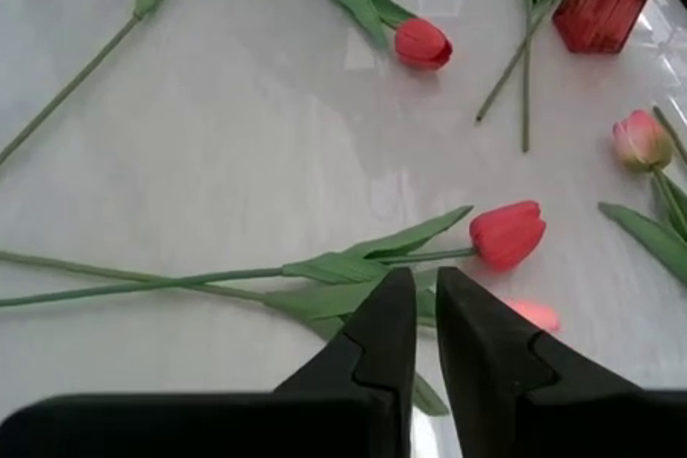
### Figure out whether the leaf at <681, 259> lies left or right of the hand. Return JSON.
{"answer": "right"}

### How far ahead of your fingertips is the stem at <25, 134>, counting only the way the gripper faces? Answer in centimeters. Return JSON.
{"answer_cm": 21.7}

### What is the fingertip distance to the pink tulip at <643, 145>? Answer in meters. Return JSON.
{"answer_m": 0.301}

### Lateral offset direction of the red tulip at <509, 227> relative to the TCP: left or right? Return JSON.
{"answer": "right"}

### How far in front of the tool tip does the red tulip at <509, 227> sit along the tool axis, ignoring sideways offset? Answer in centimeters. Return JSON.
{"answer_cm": 16.6}

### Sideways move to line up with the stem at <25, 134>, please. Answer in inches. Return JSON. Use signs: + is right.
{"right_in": -9.5}

